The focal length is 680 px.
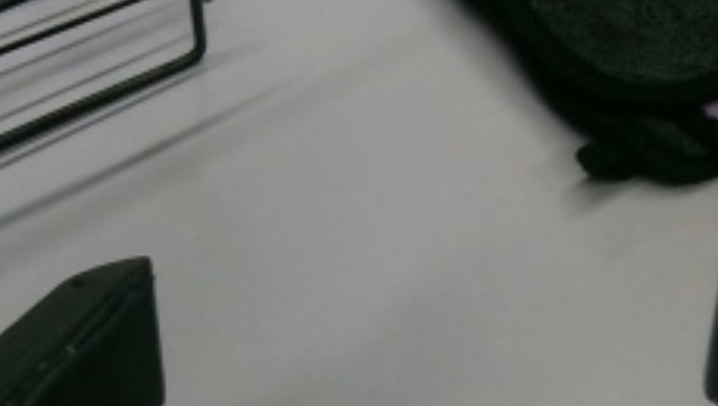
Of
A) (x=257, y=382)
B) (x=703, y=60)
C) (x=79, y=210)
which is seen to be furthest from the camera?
(x=703, y=60)

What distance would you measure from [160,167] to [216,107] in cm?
2.9

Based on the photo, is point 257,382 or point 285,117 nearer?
point 257,382

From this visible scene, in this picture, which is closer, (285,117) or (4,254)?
(4,254)

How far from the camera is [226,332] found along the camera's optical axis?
0.567 feet

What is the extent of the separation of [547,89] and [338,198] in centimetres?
8.4

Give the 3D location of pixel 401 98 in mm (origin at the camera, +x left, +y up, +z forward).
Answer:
(-14, 34, 229)

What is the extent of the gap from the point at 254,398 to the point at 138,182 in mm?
77

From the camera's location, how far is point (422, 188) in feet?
0.674

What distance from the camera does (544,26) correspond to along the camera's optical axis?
226 millimetres

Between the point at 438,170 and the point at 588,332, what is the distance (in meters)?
0.066

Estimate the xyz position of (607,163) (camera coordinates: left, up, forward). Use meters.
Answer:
(-0.075, 0.012, 0.205)

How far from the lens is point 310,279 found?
0.603ft

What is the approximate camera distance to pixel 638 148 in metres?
0.204

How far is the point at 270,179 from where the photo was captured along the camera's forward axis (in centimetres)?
20.4

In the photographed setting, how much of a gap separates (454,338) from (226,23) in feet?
0.468

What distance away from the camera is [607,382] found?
6.69 inches

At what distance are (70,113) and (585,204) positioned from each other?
0.162 m

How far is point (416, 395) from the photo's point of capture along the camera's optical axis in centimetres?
16.5

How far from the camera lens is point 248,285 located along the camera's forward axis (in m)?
0.182

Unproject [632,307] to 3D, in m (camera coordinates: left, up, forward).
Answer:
(-0.075, -0.029, 0.184)

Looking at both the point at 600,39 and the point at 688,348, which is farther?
the point at 600,39

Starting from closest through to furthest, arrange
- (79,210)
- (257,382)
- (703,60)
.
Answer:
(257,382) < (79,210) < (703,60)
